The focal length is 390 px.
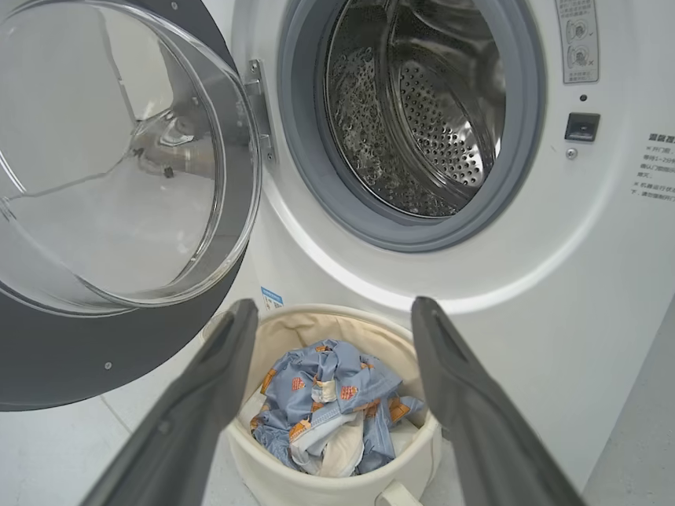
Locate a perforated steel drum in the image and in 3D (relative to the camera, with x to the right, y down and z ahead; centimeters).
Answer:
(431,112), at (17.2, -25.8, 71.4)

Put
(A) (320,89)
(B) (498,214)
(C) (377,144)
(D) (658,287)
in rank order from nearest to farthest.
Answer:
(D) (658,287) < (B) (498,214) < (A) (320,89) < (C) (377,144)

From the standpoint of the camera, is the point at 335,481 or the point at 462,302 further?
the point at 462,302

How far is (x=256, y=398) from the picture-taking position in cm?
53.3

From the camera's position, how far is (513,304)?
0.402m

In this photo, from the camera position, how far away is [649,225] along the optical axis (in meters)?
0.291

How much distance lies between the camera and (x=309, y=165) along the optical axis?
1.786 feet

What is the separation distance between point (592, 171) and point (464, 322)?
214 millimetres

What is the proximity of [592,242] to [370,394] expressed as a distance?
0.273m

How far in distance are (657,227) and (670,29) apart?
13.6cm

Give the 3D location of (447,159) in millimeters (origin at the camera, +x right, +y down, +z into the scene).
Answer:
(205, -175, 729)

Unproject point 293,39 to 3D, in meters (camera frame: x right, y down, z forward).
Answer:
(-0.053, -0.253, 0.455)

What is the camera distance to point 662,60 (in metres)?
0.245

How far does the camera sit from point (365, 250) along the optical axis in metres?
0.550

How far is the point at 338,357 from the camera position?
0.454 m

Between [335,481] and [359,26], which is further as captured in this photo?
[359,26]

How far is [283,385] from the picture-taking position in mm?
497

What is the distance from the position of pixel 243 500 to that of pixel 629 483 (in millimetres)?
530
